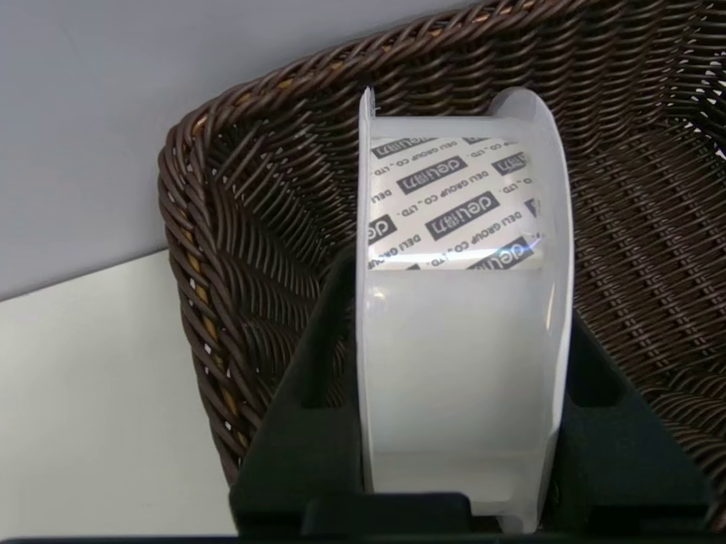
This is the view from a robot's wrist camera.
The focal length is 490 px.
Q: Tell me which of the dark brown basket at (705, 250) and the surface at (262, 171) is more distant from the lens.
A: the dark brown basket at (705, 250)
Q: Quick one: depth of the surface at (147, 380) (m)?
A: 0.263 m
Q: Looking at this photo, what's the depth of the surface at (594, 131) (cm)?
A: 25.9 cm
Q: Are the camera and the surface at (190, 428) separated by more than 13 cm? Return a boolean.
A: true
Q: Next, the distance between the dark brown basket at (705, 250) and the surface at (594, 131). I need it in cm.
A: 8.5 cm
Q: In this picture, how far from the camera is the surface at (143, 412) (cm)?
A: 25.6 cm
